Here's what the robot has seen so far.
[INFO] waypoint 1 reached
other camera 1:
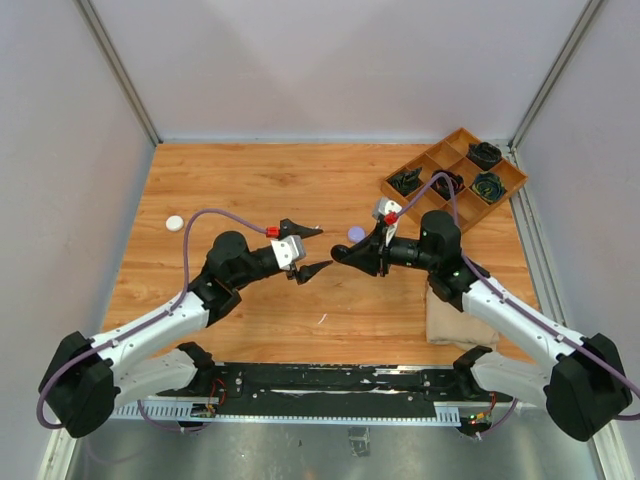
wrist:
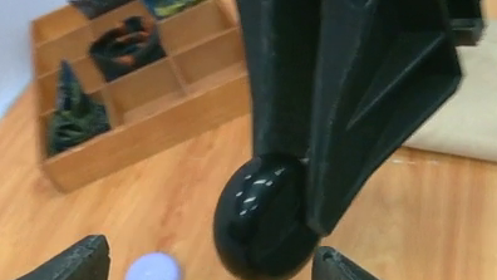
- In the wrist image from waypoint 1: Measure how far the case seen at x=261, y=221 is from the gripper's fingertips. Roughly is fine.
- 0.02 metres
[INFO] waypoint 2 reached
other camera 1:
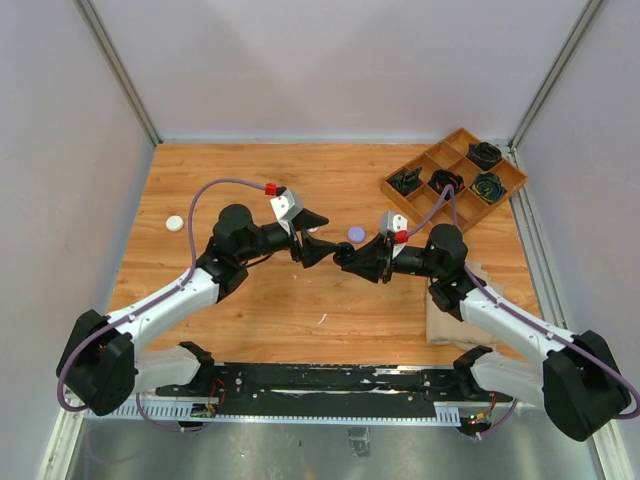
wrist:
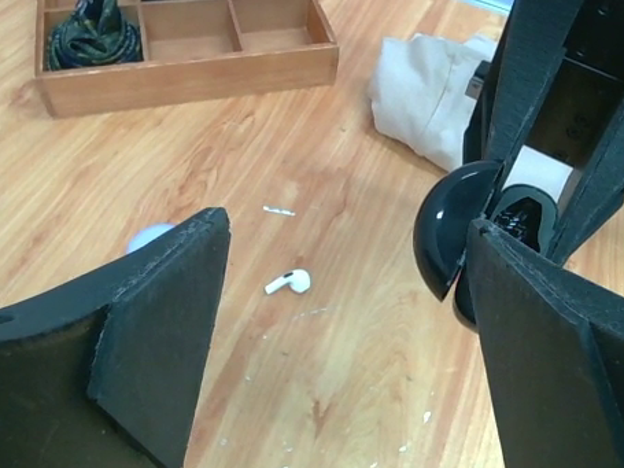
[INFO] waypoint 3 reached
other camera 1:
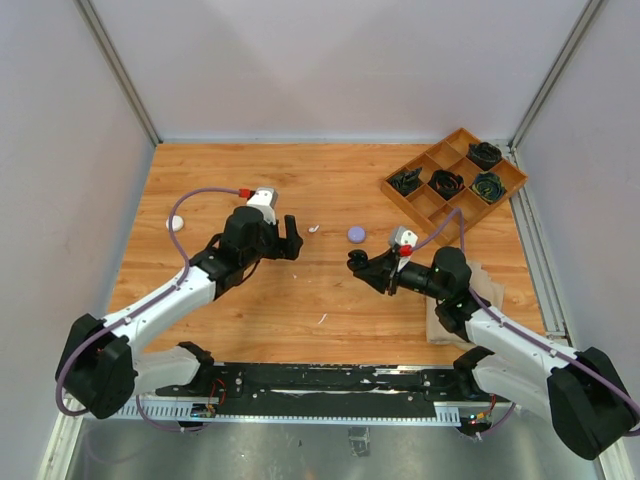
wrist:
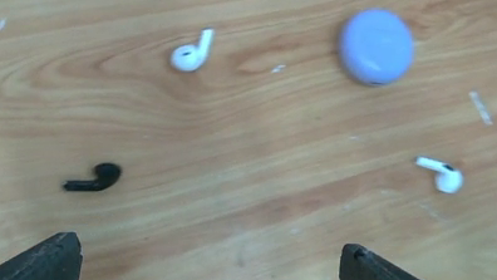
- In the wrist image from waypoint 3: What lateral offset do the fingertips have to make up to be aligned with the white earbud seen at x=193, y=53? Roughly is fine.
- Left by 0.01 metres
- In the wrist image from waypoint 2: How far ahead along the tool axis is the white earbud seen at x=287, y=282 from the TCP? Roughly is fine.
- 0.10 metres
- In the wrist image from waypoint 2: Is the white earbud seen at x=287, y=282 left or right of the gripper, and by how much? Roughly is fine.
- Left by 0.04 metres
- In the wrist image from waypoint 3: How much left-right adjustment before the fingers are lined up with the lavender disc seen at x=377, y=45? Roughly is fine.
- Right by 0.10 metres
